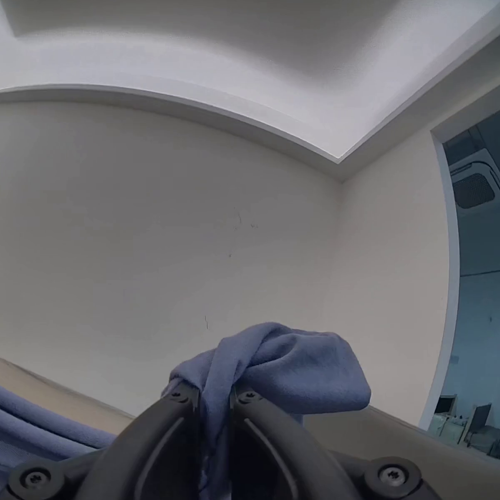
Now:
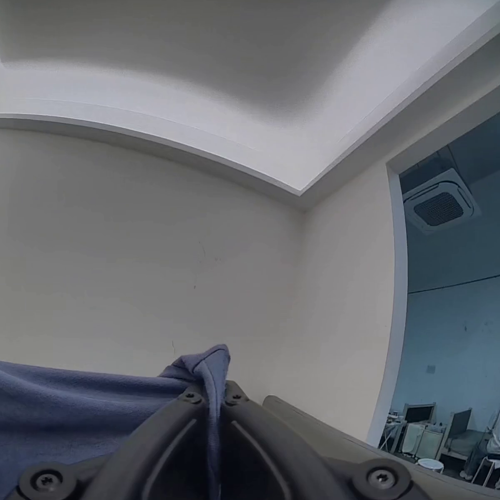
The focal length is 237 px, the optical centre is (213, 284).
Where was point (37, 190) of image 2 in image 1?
[55, 157]
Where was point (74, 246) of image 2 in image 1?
[96, 213]
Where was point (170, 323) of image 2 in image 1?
[202, 295]
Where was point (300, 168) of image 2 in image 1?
[338, 135]
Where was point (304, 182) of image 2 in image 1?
[343, 149]
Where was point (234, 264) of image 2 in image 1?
[271, 233]
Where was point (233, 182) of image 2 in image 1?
[267, 147]
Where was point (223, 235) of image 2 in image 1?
[259, 201]
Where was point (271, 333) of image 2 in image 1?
[309, 309]
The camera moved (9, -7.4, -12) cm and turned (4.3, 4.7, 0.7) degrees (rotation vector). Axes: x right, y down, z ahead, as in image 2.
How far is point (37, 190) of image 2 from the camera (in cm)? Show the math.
In image 1: (55, 157)
Lens distortion: too large to triangulate
Depth ≈ 128.7 cm
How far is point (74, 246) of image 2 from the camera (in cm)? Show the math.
In image 1: (96, 213)
Lens distortion: too large to triangulate
Depth ≈ 131.0 cm
